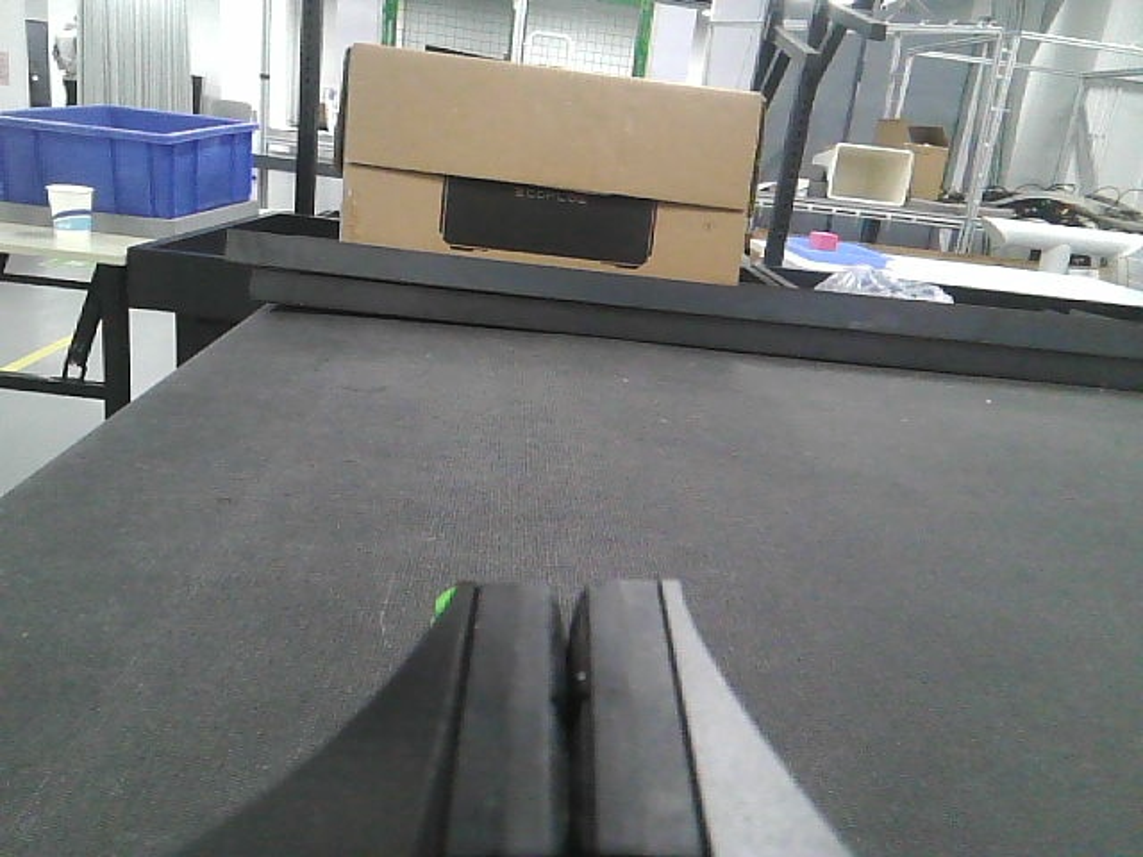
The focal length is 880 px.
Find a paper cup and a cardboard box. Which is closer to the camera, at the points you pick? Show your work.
Paper cup: at (72, 206), depth ≈ 131.5 cm
Cardboard box: at (547, 161), depth ≈ 94.2 cm
Comparison: 94.2 < 131.5
Closer: cardboard box
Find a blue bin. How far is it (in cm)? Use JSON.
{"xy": [124, 158], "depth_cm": 136.9}
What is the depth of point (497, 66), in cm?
94.3
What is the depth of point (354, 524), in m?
0.494
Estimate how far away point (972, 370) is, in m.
1.005
